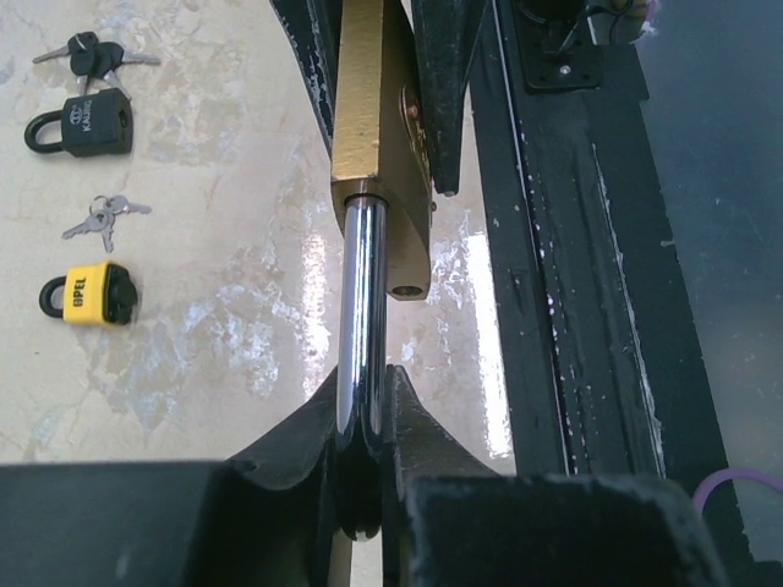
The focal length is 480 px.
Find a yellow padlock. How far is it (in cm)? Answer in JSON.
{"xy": [92, 297], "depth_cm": 34.9}
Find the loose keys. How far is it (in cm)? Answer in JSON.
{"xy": [104, 219], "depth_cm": 39.9}
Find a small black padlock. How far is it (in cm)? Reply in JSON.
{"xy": [92, 126], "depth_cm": 39.9}
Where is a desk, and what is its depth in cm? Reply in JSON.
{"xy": [222, 355], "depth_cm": 36.4}
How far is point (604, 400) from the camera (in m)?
0.35
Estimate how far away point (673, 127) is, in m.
0.42
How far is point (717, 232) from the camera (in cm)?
39.0
